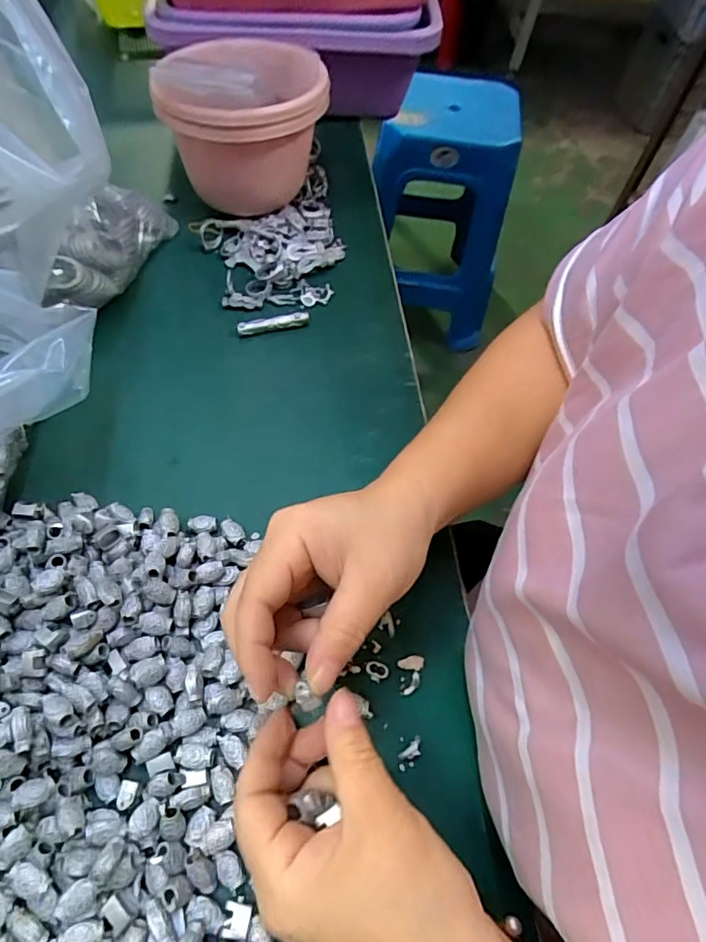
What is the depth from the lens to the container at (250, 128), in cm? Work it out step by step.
Edges: (150, 98), (329, 98)
Real size across the line of sight ≈ 15.9 cm
Size in pixels = 329 - 150 = 179 px
Focal length ≈ 530 px
Depth = focal length * real size / size in pixels = 530 * 15.9 / 179 = 47.1 cm
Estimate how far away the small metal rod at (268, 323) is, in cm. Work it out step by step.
Edges: (236, 331), (309, 317)
Real size across the line of sight ≈ 6.2 cm
Size in pixels = sqrt((309 - 236)^2 + (331 - 317)^2) = 74 px
Depth = focal length * real size / size in pixels = 530 * 6.2 / 74 = 44.4 cm
